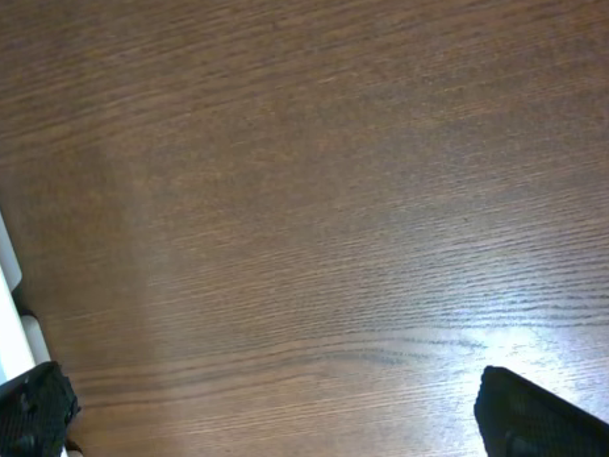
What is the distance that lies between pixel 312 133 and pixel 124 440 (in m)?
0.239

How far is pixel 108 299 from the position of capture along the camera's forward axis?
0.831 ft

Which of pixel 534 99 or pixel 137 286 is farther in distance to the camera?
pixel 137 286

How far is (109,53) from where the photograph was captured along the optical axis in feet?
0.709

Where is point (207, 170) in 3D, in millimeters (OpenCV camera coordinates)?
(-54, -32, 233)

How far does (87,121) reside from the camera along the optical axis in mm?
225

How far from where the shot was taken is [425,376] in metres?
0.267

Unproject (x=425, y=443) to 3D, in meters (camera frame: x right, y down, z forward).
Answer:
(0.077, 0.138, 0.280)

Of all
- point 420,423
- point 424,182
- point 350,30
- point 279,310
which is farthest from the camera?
point 420,423

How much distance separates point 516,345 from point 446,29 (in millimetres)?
182

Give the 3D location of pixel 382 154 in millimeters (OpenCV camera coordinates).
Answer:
(41, -39, 231)

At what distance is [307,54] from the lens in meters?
0.217

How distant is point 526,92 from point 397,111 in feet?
0.211

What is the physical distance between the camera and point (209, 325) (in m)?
0.258

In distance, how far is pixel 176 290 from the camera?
25.2 centimetres

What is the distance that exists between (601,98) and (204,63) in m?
0.202

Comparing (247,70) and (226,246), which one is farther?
(226,246)

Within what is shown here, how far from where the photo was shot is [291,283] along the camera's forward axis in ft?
0.822

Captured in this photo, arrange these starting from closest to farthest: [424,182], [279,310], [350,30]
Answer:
[350,30] → [424,182] → [279,310]

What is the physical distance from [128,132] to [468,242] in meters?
0.198

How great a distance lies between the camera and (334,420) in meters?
0.276

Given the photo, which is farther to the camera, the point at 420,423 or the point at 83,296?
the point at 420,423

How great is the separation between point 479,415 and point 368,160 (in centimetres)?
15.5
